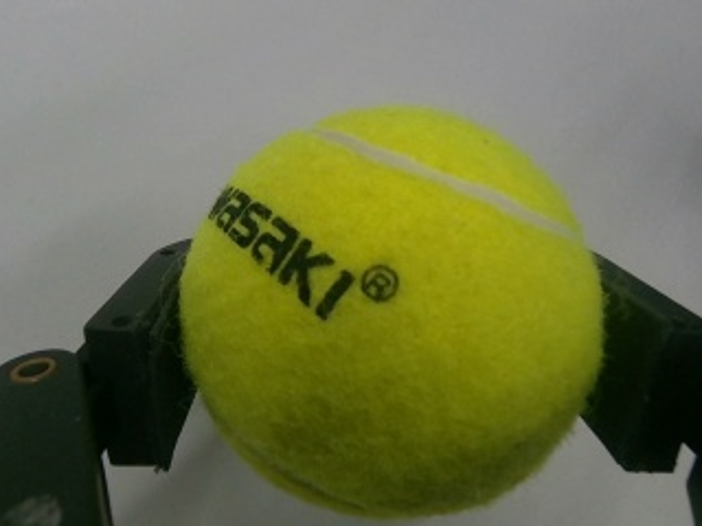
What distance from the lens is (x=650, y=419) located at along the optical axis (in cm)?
7.5

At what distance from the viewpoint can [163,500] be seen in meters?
0.12

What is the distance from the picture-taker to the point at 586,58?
0.809 feet

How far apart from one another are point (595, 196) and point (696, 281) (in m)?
0.05

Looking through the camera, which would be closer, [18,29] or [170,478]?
[170,478]

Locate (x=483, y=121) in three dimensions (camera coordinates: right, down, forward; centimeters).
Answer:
(5.7, -6.1, 20.8)

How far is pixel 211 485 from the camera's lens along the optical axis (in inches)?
4.89

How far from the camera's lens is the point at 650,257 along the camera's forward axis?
0.20 meters

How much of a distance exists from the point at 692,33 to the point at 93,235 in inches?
12.89

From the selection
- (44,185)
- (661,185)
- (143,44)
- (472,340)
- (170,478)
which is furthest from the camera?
(661,185)

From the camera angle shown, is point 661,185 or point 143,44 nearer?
point 143,44

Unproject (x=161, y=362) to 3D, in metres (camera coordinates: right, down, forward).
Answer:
(-0.029, 0.015, 0.071)

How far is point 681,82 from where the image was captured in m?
0.26

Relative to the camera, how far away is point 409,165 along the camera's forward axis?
0.159 ft

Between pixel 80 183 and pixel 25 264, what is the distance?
0.101 feet

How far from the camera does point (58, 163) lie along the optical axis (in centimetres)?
14.7

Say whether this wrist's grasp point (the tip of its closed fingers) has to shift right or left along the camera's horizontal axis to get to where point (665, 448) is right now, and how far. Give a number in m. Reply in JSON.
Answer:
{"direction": "right", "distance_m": 0.046}

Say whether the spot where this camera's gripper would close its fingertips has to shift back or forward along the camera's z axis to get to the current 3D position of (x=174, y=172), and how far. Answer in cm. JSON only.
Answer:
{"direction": "forward", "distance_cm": 4.6}

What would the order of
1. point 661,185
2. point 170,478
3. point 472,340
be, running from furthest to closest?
point 661,185 > point 170,478 > point 472,340

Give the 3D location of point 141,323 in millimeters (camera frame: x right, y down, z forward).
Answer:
(-31, 9, 68)

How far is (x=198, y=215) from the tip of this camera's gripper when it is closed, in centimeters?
7.0

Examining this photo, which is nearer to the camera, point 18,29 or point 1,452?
point 1,452

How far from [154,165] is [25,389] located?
0.362 ft

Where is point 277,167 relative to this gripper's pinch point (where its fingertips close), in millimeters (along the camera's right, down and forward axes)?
(-11, -13, -60)

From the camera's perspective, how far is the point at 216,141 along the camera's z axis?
0.17 meters

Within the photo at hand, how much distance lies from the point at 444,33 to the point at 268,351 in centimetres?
21.9

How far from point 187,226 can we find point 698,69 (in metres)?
0.28
